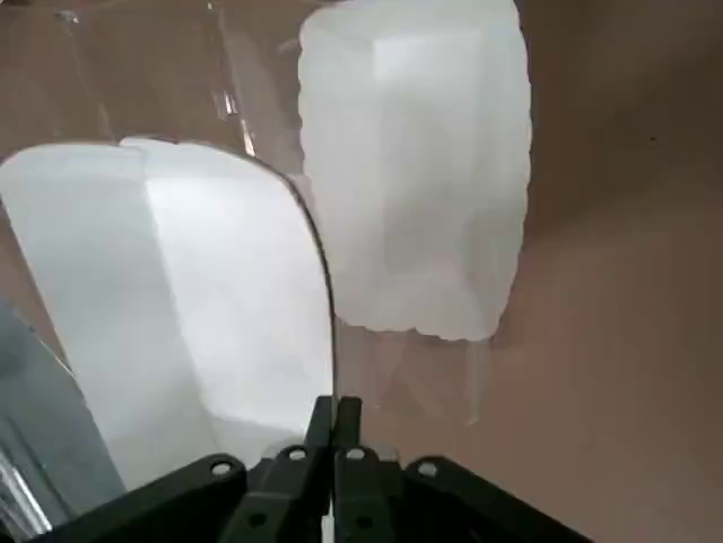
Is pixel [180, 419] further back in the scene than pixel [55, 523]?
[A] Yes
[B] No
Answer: B
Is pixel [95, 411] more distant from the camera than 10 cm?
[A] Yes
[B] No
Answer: A
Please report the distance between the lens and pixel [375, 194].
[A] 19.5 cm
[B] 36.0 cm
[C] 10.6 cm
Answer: A
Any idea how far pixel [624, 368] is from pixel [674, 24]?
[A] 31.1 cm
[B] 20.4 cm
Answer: B
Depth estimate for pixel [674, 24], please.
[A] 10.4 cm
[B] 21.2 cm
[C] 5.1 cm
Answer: B
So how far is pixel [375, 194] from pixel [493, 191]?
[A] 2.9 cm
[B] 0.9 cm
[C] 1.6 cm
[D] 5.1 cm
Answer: D
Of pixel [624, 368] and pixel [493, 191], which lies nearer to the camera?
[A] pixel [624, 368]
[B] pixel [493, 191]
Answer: B
